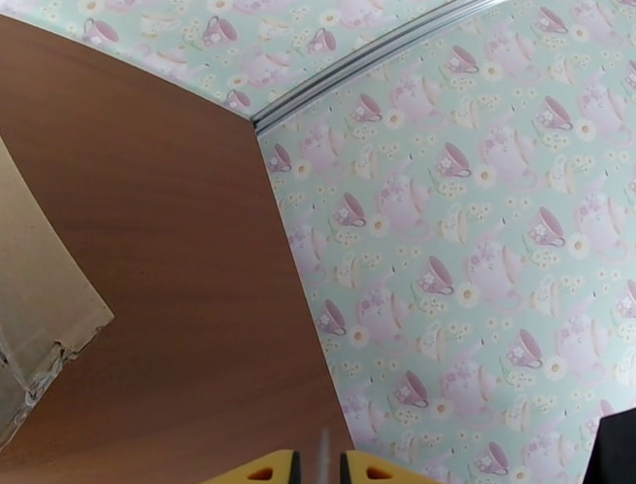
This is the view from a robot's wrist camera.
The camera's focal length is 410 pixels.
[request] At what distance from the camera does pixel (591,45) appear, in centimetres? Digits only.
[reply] 53.0
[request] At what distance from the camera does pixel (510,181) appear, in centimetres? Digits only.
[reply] 59.9
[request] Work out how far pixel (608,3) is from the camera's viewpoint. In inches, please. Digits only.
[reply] 19.9
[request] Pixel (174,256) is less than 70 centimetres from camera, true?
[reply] Yes.
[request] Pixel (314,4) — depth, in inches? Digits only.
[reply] 22.3
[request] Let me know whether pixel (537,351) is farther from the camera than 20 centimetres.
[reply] Yes.
